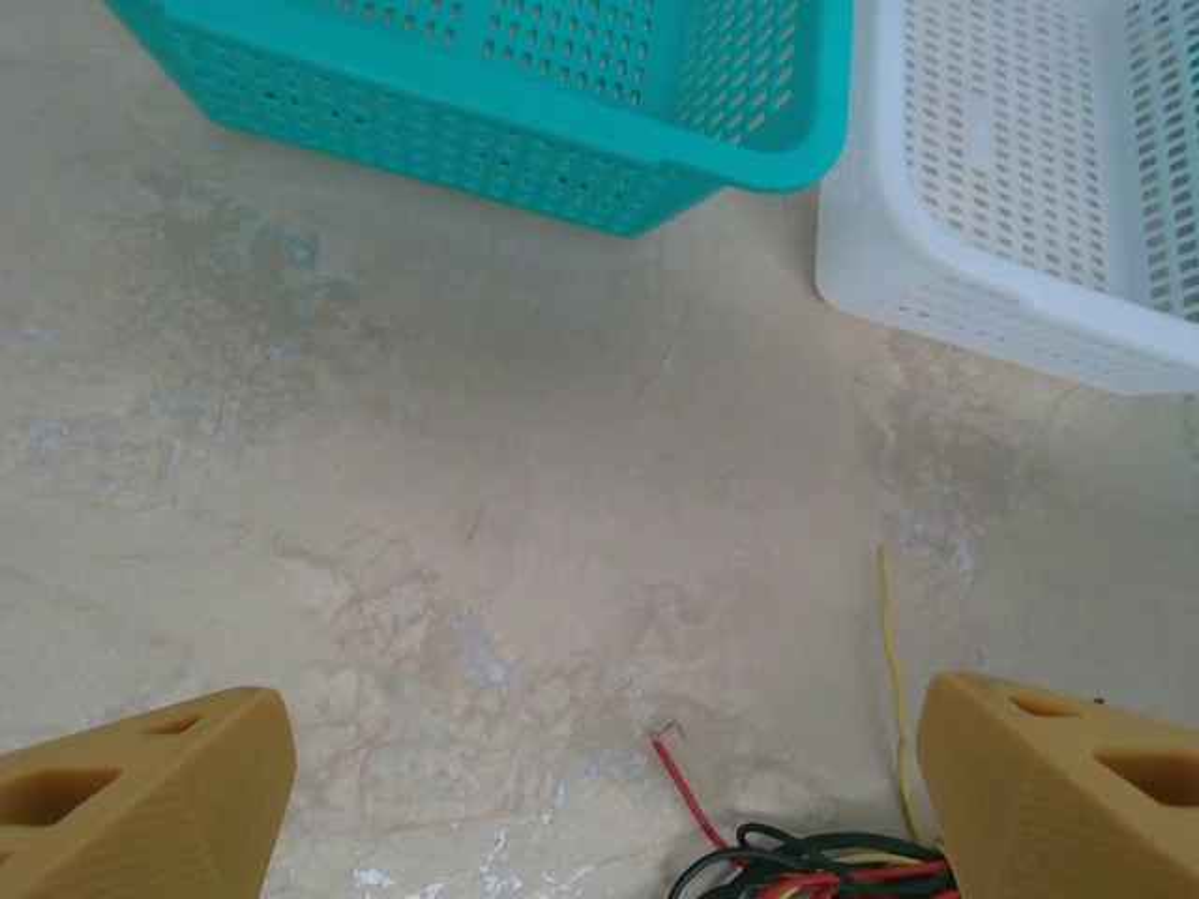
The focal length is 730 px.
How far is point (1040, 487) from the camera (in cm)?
36.0
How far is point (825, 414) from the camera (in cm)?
33.6
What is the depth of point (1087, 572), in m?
0.35
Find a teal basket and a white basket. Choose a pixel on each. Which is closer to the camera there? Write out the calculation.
Teal basket: at (596, 113), depth: about 21.5 cm
White basket: at (1008, 197), depth: about 39.6 cm
Depths: 21.5 < 39.6
Closer: teal basket
